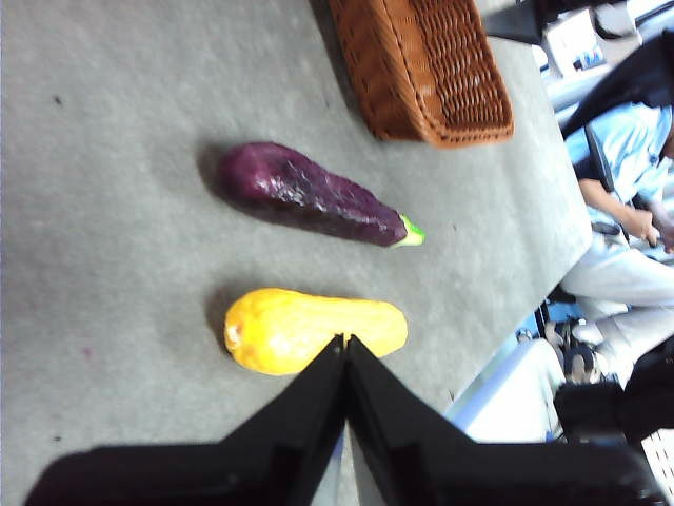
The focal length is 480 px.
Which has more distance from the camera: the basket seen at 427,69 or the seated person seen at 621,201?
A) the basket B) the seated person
B) the seated person
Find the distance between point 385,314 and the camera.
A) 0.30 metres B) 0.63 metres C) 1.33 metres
A) 0.30 metres
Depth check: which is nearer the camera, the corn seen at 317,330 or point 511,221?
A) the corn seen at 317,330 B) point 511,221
A) the corn seen at 317,330
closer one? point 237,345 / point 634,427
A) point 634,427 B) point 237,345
B) point 237,345
